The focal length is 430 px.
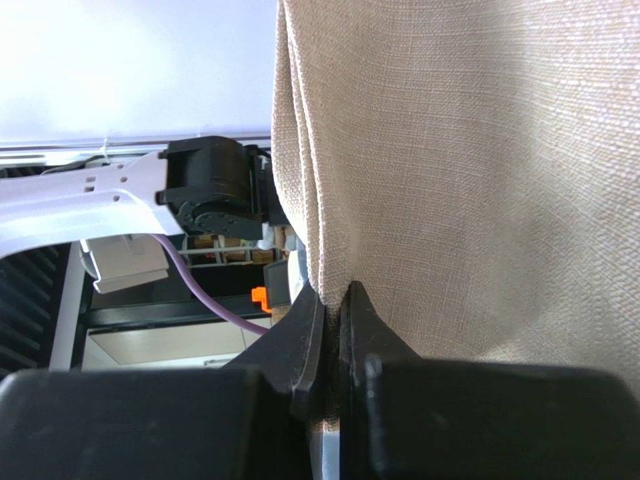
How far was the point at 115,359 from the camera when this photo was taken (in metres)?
4.133

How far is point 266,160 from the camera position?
43.5 centimetres

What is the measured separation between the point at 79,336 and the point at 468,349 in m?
4.262

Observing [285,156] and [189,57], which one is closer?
[285,156]

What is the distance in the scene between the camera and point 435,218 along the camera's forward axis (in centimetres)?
14.7

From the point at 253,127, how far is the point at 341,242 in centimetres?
67.4

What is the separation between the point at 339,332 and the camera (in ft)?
0.350

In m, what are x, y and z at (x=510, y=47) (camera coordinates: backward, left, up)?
(-0.126, -0.057, 0.058)

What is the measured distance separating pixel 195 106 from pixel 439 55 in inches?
25.46

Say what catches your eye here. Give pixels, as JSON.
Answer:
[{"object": "napkin", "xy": [532, 180]}]

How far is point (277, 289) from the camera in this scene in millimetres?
3738

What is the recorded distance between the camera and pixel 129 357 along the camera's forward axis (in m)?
4.131

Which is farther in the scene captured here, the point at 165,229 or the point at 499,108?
the point at 165,229

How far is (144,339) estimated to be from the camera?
13.328ft

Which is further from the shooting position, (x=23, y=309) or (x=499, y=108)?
(x=23, y=309)

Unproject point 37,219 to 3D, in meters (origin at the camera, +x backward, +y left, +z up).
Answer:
(-0.374, 0.244, 0.018)

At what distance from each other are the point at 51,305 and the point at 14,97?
11.833ft

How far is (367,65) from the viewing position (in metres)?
0.141
